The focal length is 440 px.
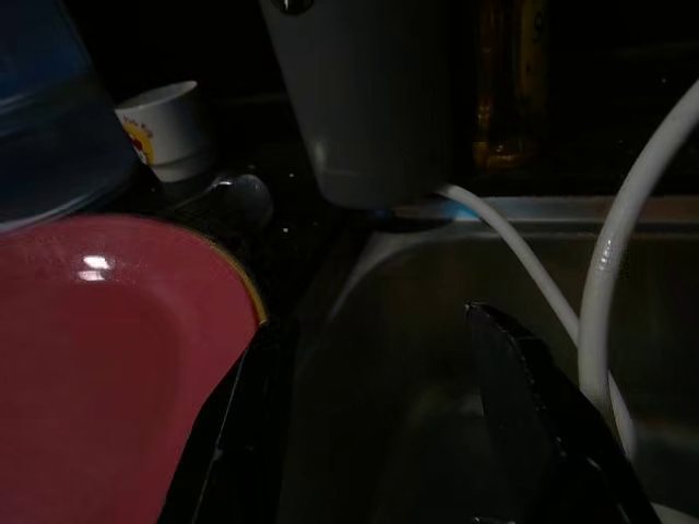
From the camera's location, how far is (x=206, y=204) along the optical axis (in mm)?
379

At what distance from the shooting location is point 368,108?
0.275 meters

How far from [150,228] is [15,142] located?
0.273 metres

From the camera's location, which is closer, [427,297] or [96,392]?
[96,392]

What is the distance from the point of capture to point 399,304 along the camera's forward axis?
12.90 inches

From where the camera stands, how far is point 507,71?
0.951ft

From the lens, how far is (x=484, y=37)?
0.914ft

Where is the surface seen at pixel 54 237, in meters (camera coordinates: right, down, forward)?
(-0.168, -0.010, 0.253)

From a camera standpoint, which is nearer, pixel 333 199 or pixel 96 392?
pixel 96 392

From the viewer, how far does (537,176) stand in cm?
31.2

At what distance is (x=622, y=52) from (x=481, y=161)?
0.409ft

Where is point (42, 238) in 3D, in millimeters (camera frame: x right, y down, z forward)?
(-174, -9, 251)

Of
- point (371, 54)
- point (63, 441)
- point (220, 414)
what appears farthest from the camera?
point (371, 54)

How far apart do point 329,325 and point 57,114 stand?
1.155ft

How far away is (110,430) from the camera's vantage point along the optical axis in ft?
0.589

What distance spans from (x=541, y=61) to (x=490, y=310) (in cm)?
26.0

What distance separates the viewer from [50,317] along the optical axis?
231mm

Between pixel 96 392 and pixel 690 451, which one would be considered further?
pixel 690 451

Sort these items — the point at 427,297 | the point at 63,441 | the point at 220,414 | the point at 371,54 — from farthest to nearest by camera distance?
the point at 427,297, the point at 371,54, the point at 63,441, the point at 220,414

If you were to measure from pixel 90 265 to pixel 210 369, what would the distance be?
121mm

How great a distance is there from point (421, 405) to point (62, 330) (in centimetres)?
28.0

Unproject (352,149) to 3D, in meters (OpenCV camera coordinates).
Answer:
(0.003, -0.070, 0.292)

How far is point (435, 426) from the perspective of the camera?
38.5 centimetres
